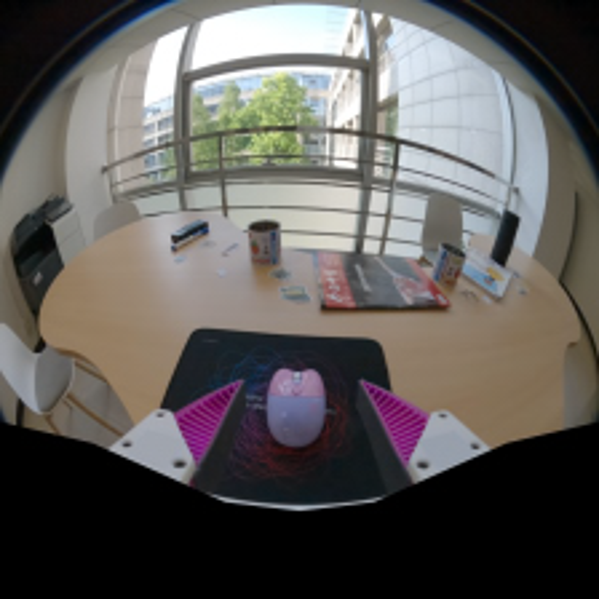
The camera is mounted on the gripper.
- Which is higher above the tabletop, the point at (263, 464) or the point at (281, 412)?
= point at (281, 412)
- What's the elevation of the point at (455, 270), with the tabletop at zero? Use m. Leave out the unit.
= 0.047
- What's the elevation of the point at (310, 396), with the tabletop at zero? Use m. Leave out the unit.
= 0.042
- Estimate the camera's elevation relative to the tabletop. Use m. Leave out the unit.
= 0.265
